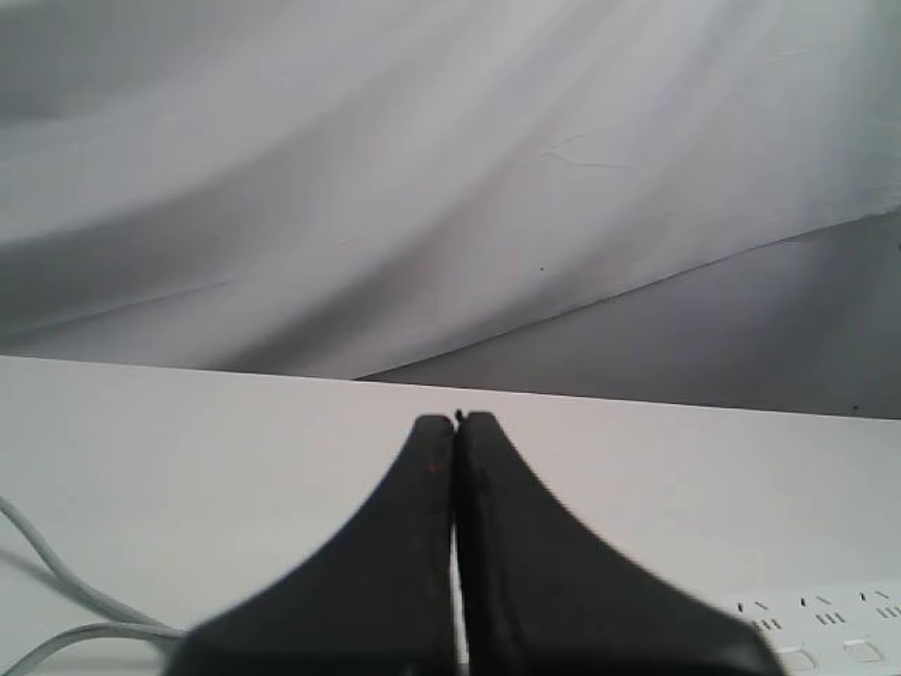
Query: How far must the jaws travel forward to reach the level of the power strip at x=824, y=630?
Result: 7.9 inches
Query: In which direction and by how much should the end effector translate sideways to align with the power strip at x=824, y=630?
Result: 8.1 inches to the right
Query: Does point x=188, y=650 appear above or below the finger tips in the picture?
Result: below
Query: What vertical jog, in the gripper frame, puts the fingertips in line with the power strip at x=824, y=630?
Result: 9.1 inches down
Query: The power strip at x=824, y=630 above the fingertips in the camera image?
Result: no
